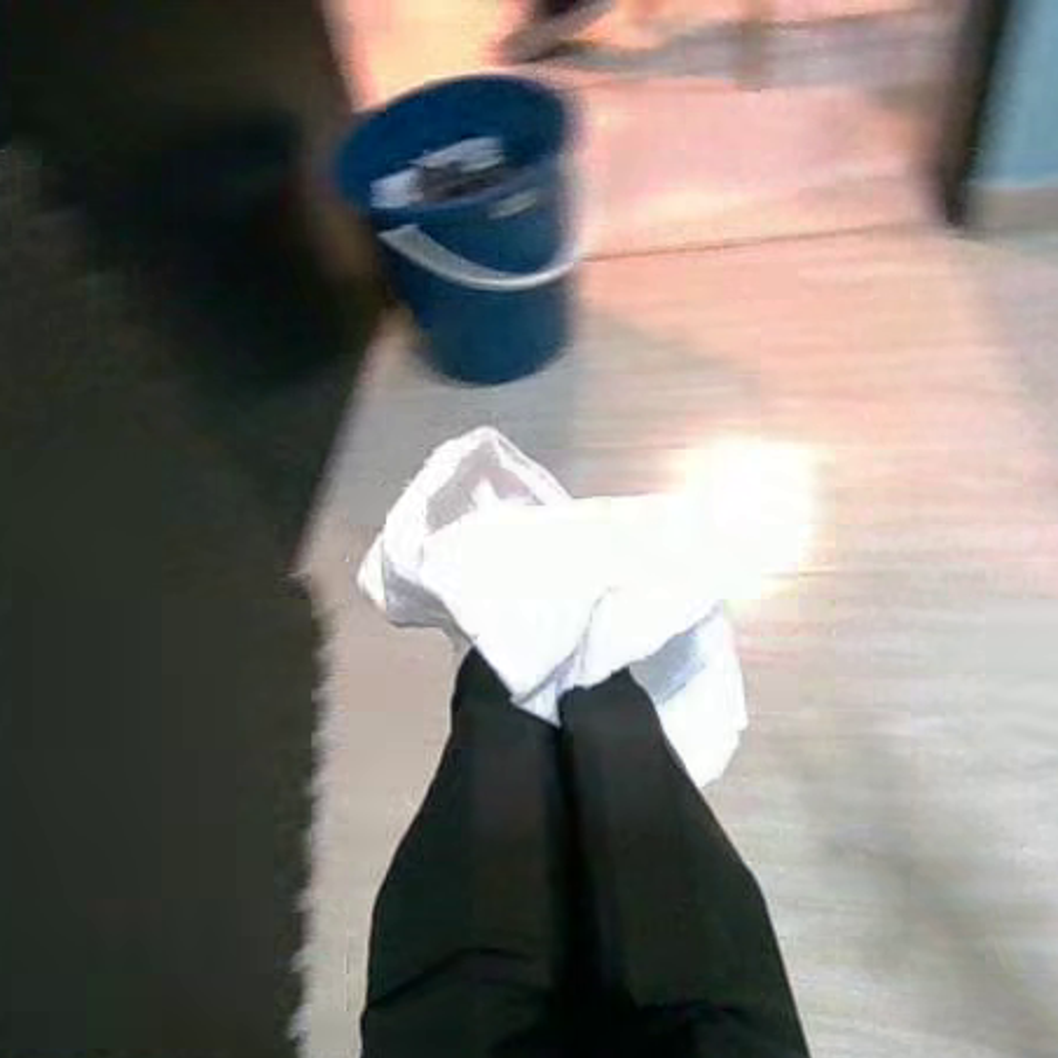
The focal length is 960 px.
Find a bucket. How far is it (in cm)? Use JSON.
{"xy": [478, 263], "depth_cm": 103.2}
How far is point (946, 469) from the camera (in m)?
0.98
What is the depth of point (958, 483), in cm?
97.2
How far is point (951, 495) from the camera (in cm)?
96.6
